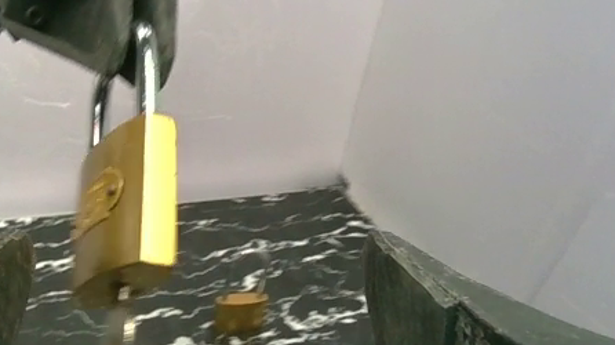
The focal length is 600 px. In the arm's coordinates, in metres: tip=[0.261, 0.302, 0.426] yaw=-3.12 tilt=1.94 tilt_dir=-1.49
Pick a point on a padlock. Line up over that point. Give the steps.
Padlock: at (124, 204)
Spot straight below the gripper: below the picture
Gap right in the picture ≈ -0.018 m
Gap up in the picture ≈ -0.002 m
Picture right, in the arm's axes = (cos(yaw), sin(yaw)) = (cos(-3.12), sin(-3.12)) = (-1.000, -0.022)
Picture up, in the arm's axes = (-sin(yaw), cos(yaw)) = (0.022, -1.000)
Move = gap right × picture right + gap up × picture up = -0.018 × (-1.000, -0.022) + (-0.002) × (0.022, -1.000) = (0.018, 0.002) m
New position = tip + move = (0.261, 0.302) + (0.018, 0.002) = (0.279, 0.304) m
Length of the move = √(0.018² + 0.002²) = 0.018 m
Lined up already (within 0.02 m)? 0.018 < 0.02, so yes
